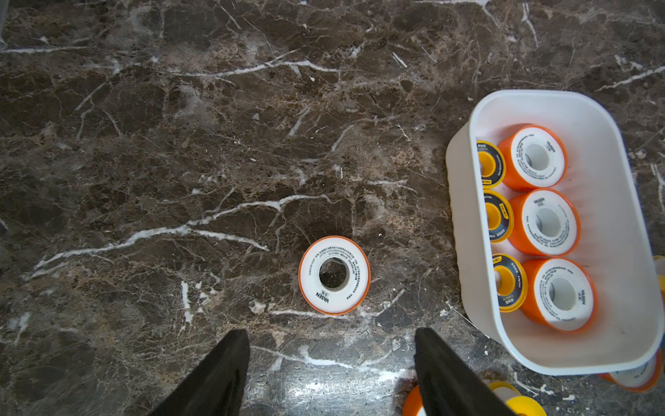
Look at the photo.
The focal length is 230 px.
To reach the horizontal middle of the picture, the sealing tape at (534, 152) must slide left.
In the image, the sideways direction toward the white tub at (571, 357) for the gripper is right.
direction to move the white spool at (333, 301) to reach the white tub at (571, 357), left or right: right
